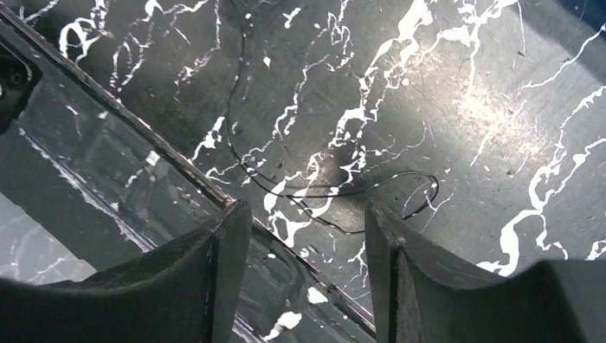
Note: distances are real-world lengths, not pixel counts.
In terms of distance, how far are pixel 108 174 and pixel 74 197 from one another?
3.7 centimetres

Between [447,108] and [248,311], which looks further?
[248,311]

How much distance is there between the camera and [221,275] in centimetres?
10.3

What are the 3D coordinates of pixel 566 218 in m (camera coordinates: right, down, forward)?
(0.176, 0.032, 0.239)

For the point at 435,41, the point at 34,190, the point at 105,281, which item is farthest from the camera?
the point at 34,190

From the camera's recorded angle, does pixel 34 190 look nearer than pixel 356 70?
No

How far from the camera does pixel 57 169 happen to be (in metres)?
0.318

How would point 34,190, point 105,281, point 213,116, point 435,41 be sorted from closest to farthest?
point 105,281
point 435,41
point 213,116
point 34,190

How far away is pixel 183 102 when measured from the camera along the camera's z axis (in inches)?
11.29

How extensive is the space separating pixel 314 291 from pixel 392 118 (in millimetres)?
142

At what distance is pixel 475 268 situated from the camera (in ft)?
0.267

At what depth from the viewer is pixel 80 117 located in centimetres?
31.2

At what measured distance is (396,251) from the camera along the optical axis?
8.9 centimetres

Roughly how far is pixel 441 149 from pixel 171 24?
0.215m

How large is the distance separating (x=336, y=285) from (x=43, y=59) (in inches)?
11.55

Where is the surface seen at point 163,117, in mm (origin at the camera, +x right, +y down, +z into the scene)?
(-106, -41, 292)

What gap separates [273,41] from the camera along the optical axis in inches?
10.47

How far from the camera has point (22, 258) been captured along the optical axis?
34.0 cm

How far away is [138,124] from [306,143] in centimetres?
13.6

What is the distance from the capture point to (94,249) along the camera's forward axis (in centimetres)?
32.1

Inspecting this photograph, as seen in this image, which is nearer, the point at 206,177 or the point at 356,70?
the point at 356,70

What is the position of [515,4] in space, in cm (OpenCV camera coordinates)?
(13.6, -10.7, 22.8)

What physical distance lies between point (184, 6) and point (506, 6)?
22.3 centimetres
